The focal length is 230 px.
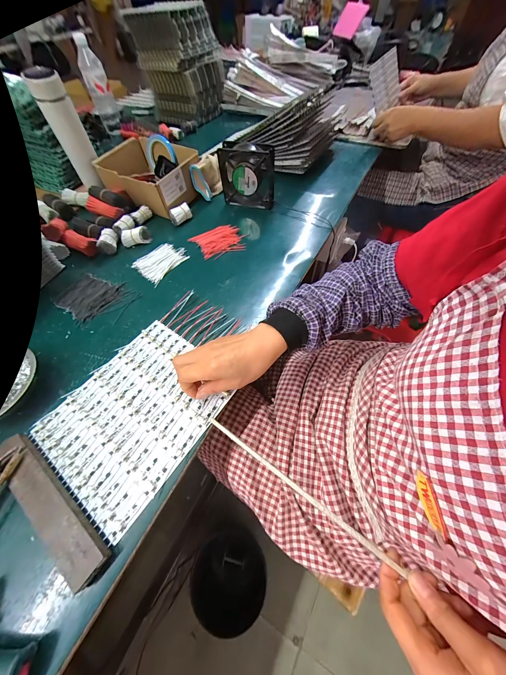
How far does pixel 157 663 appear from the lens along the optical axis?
638 millimetres

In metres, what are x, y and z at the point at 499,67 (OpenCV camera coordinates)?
(0.596, -0.654, 0.563)

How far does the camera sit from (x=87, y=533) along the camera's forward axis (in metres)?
0.244

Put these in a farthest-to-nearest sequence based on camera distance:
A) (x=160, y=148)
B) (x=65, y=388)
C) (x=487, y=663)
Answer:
(x=160, y=148)
(x=65, y=388)
(x=487, y=663)

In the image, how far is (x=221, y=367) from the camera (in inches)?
10.64

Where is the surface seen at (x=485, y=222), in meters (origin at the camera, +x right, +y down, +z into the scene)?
(0.196, -0.097, 0.196)

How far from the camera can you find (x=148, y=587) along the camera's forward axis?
2.270 feet

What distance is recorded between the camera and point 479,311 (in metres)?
0.171

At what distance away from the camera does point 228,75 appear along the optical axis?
91.8cm

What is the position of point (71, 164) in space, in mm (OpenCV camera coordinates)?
(-458, -437, 583)

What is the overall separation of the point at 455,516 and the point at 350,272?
10.98 inches

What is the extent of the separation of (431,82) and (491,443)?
115.0 cm

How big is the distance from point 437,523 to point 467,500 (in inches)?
1.40

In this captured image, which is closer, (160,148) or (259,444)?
(259,444)

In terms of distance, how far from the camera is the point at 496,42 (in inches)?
23.64

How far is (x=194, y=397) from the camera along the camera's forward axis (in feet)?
1.008

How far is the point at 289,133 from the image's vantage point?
570mm

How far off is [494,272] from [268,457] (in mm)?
329

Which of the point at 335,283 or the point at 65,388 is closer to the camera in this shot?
the point at 335,283

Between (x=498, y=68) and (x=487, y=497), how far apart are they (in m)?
0.972

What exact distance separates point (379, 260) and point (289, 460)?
309mm

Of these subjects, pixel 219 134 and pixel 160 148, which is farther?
pixel 219 134

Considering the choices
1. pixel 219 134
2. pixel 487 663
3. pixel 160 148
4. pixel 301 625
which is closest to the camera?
pixel 487 663
